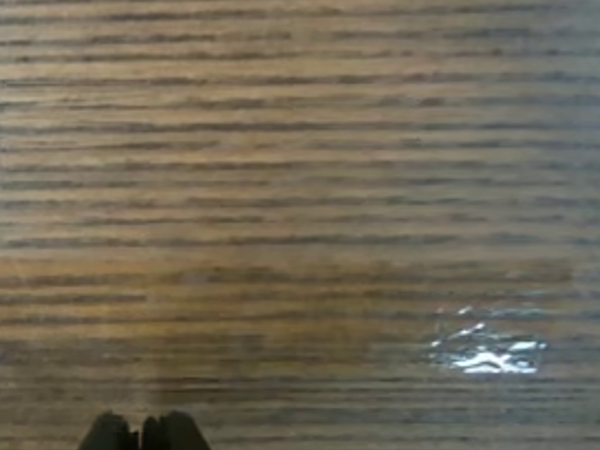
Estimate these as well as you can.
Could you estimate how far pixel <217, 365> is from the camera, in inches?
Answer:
~4.2 in
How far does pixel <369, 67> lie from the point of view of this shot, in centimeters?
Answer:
~9.2 cm
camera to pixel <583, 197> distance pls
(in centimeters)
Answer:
~10.4 cm
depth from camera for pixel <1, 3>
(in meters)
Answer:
~0.081 m
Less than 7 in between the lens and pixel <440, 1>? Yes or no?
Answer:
yes
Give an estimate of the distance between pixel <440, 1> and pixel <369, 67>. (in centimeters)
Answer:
~1.1 cm
